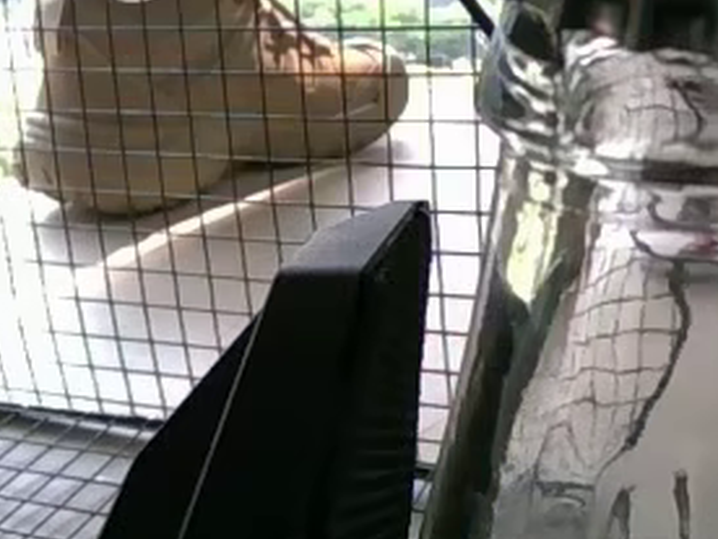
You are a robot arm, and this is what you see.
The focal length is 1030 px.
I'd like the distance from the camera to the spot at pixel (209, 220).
588 millimeters
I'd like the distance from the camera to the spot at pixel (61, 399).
388 millimeters
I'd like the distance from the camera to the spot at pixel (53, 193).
599 millimeters
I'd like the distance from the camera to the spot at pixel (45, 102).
582 millimeters
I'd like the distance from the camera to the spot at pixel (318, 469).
66 millimeters
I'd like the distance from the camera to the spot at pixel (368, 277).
78 millimeters
